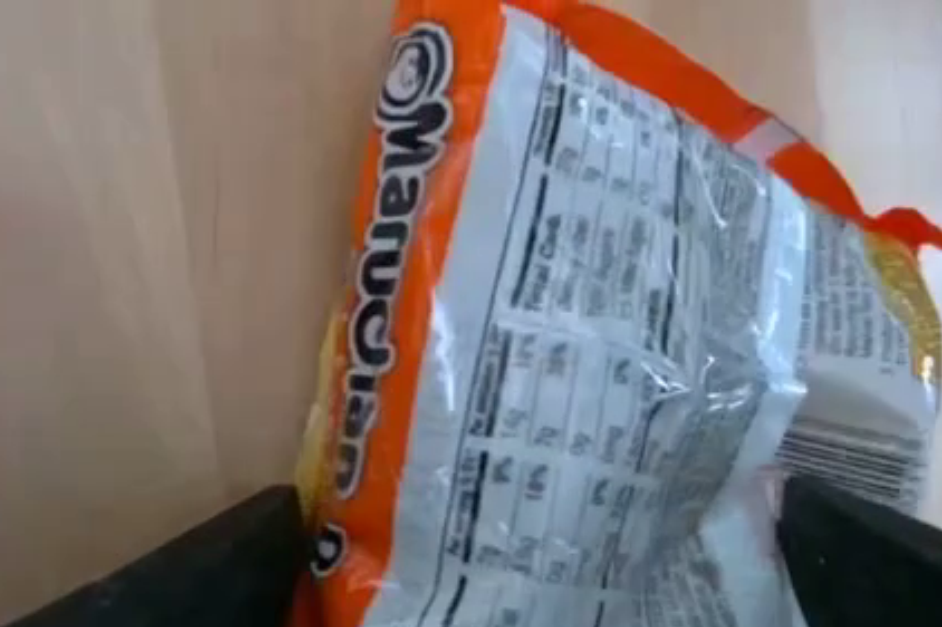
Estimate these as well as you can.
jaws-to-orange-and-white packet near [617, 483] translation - 0.9 centimeters to the right, 1.2 centimeters up, 1.2 centimeters back.
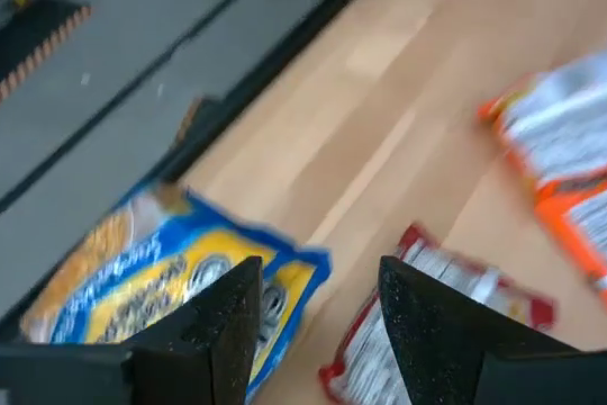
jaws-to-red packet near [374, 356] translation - 4.8 centimeters to the right, 11.7 centimeters down, 9.3 centimeters forward.
